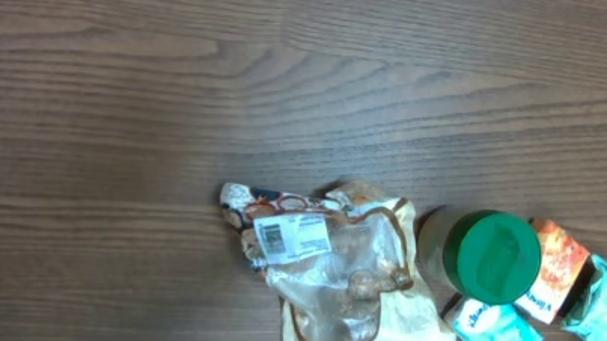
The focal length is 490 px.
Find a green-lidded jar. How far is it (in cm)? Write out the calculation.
Location: (479, 248)
Edges: (465, 294), (492, 211)
Span in the image = sqrt((492 - 465)**2 + (294 - 211)**2) = 87 px
True span ~ 6.0 cm
Depth = focal length * true span / span in the image = 490 * 6.0 / 87 = 33.8 cm
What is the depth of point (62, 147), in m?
0.344
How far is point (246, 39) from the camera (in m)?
0.368
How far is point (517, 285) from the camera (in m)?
0.347
